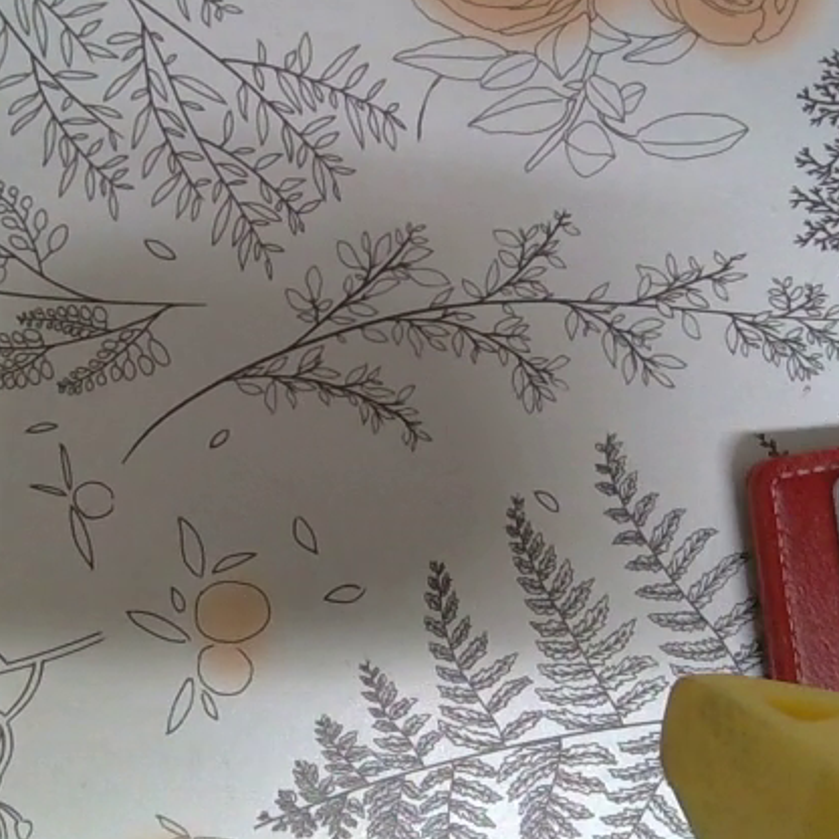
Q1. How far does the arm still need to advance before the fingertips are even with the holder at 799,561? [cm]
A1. Still 4.1 centimetres.

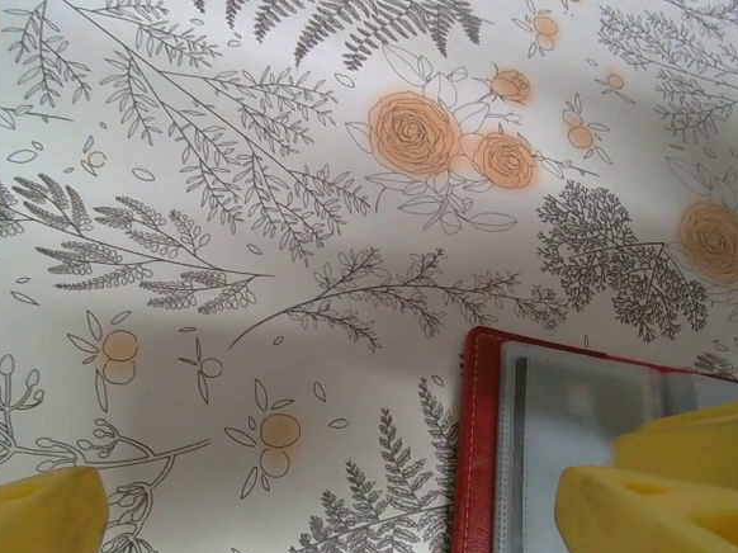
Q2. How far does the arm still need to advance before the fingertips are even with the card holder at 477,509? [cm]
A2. Still 4.7 centimetres.

